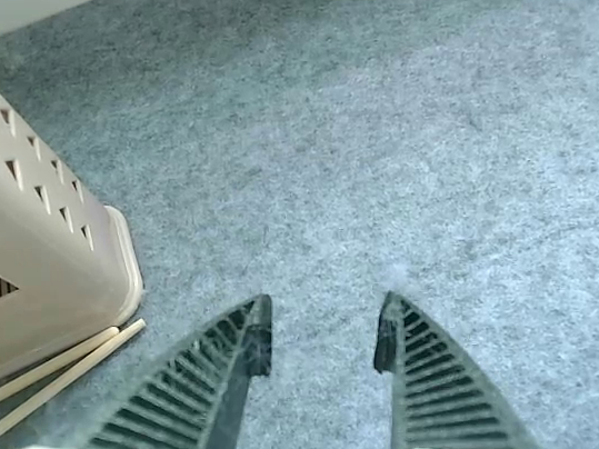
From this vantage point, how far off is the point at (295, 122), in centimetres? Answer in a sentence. In this image, the depth of the point at (295, 122) is roughly 28.9 centimetres.
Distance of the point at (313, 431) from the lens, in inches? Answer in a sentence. The distance from the camera to the point at (313, 431) is 8.2 inches.
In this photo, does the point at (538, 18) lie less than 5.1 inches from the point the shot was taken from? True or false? false
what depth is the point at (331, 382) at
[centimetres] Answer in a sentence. The z-distance from the camera to the point at (331, 382) is 21.5 centimetres.
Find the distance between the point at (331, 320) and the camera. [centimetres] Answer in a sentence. The point at (331, 320) has a depth from the camera of 22.8 centimetres.
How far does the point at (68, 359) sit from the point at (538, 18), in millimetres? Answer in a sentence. distance from the point at (538, 18) to the point at (68, 359) is roughly 317 millimetres
